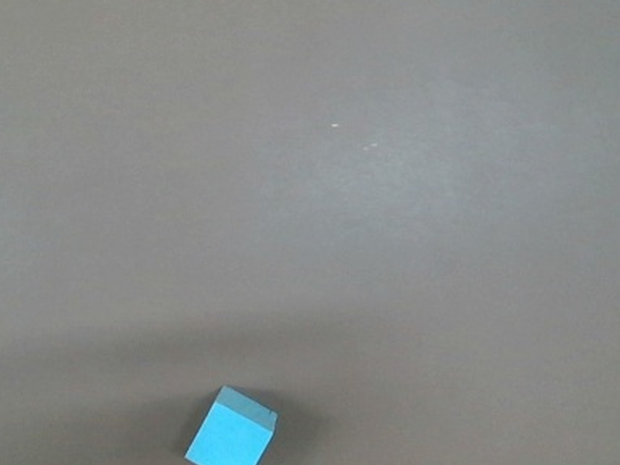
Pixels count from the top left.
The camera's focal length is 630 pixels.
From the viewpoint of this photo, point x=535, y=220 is 23 in away.
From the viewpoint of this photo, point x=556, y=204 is 23 in away.
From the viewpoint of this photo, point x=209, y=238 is 23 in away.
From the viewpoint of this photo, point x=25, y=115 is 24 in away.
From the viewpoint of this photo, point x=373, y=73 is 23 in away.
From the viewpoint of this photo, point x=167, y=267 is 23 in away.
